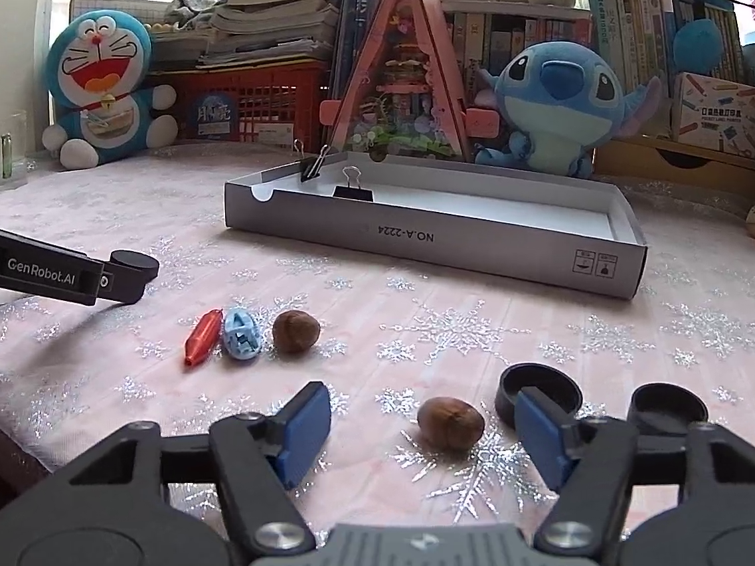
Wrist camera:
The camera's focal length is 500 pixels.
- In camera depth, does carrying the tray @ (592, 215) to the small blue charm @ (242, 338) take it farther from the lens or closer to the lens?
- Closer.
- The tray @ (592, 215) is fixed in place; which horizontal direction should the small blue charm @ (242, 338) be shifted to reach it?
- Right.
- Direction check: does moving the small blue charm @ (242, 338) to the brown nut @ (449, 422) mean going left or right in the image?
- Right.
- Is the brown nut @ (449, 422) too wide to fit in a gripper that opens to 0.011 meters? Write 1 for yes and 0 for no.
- 1
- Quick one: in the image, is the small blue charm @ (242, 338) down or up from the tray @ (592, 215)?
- Down.
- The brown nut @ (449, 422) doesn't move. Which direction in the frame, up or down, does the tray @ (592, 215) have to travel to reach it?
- Down.
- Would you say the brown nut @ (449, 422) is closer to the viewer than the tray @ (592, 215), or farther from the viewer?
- Closer.
